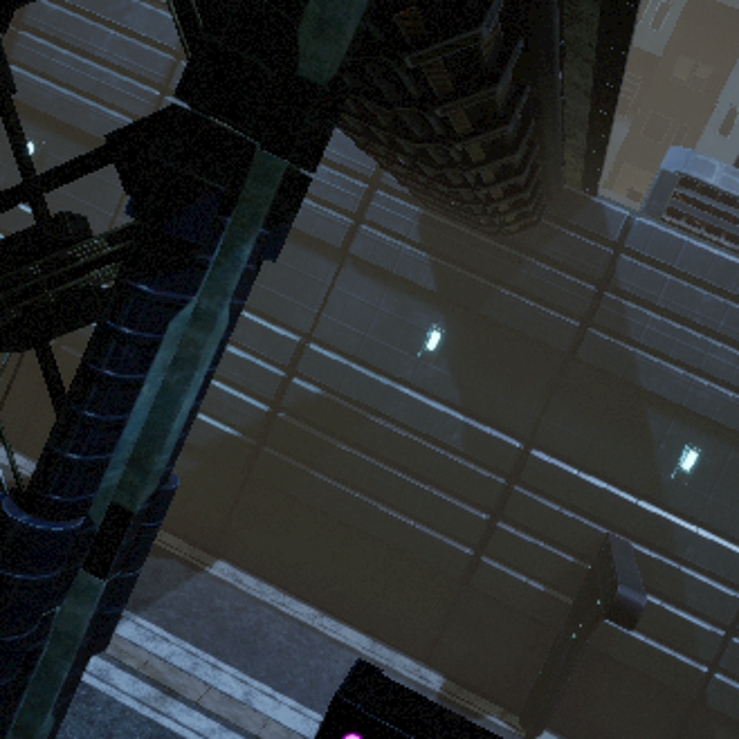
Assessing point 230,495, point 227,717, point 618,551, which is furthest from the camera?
point 230,495

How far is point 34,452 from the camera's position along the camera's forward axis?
20.5 metres

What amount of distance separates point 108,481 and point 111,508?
62cm

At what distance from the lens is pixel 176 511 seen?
19.5m

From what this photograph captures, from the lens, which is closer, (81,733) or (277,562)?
(81,733)

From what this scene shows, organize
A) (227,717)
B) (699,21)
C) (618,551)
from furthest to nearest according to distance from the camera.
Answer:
(699,21), (618,551), (227,717)

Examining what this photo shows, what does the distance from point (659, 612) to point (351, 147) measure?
43.3 feet

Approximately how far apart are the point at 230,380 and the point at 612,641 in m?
11.1

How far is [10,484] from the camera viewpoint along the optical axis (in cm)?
1884

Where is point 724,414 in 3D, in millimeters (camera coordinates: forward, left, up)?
(15454, -8127, -1024)

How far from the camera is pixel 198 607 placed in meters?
16.8

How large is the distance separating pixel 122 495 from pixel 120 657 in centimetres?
1063

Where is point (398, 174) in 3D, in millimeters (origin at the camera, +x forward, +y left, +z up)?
(12384, -561, 3415)

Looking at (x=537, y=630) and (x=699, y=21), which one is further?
(x=699, y=21)

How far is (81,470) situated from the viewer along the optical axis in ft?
14.0

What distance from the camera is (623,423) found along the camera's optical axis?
1629 centimetres

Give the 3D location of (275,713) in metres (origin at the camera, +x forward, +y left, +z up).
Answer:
(14.36, 1.65, -6.44)

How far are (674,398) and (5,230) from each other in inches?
686

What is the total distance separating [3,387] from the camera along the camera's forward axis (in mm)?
20635

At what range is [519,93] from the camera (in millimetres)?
7858

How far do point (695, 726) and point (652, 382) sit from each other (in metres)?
8.08

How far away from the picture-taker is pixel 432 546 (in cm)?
1749

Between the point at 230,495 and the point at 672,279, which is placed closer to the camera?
the point at 672,279
